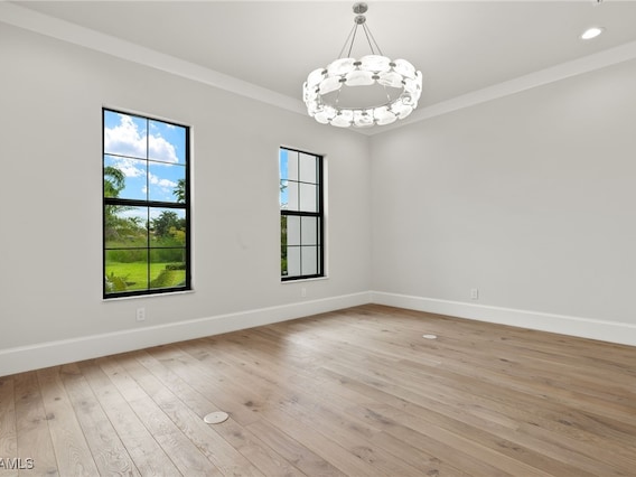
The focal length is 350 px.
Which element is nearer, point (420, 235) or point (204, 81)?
point (204, 81)

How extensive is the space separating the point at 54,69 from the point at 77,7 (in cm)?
53

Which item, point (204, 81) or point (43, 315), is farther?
point (204, 81)

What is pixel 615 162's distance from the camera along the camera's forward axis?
342cm

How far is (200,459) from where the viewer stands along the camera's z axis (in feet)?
5.32

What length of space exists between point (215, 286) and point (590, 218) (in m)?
3.96

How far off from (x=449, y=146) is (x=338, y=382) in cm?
349

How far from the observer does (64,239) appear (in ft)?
9.42

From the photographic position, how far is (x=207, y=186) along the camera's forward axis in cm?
372

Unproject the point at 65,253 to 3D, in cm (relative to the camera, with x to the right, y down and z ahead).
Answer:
(-211, 13, 287)

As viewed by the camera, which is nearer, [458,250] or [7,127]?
[7,127]

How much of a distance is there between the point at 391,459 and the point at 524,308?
312cm

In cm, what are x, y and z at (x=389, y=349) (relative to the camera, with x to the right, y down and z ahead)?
(66, 103, 323)

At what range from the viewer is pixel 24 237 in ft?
8.84

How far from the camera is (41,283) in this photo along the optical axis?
2760 mm

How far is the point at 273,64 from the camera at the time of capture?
3583 millimetres

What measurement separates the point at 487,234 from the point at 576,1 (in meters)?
2.39

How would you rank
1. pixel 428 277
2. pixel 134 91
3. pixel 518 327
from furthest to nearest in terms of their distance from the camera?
pixel 428 277 → pixel 518 327 → pixel 134 91

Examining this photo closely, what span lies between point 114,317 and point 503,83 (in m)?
4.85

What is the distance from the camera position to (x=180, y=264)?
3632 millimetres

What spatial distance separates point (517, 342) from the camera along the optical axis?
11.3 feet

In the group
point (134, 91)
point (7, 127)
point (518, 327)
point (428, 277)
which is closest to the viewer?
point (7, 127)

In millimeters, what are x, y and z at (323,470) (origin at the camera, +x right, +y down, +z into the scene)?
(22, 1031, 1540)
